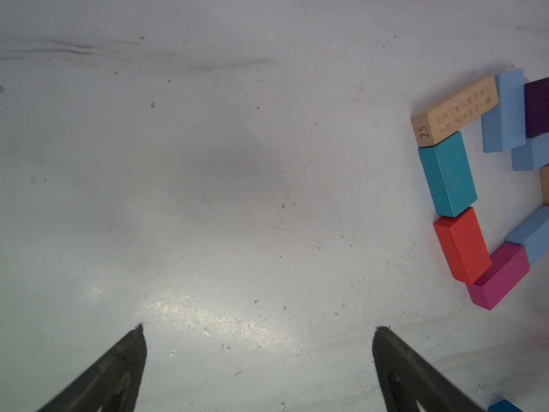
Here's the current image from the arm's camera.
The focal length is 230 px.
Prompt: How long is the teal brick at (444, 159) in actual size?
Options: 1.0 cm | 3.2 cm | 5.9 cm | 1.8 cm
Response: 5.9 cm

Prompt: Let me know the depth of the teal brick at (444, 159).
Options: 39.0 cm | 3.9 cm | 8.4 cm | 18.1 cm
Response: 18.1 cm

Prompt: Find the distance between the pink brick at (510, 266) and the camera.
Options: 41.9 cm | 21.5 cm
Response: 21.5 cm

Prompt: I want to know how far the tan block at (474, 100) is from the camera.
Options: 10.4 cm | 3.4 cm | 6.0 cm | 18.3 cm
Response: 18.3 cm

